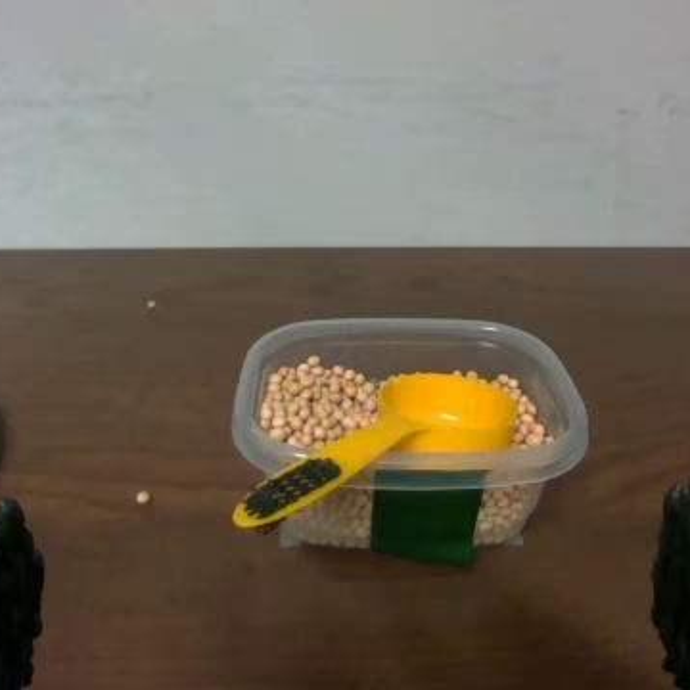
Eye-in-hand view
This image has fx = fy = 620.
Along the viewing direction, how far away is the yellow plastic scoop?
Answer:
The camera is 11.7 inches from the yellow plastic scoop.
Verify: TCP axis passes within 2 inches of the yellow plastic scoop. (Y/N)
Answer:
N.
